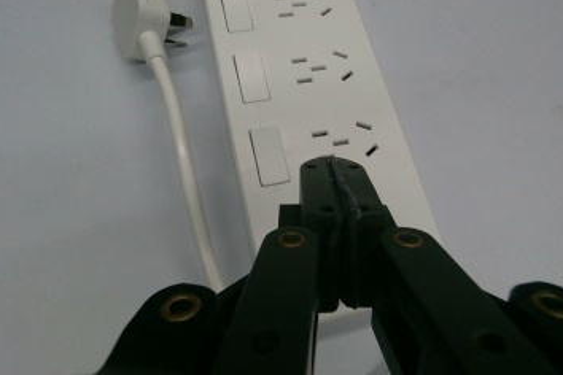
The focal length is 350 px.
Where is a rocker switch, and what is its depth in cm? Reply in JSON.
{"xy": [269, 156], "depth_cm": 16.2}
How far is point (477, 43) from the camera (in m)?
0.231
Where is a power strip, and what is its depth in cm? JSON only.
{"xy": [318, 105], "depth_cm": 17.4}
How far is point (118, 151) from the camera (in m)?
0.179
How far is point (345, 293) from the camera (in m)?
0.083
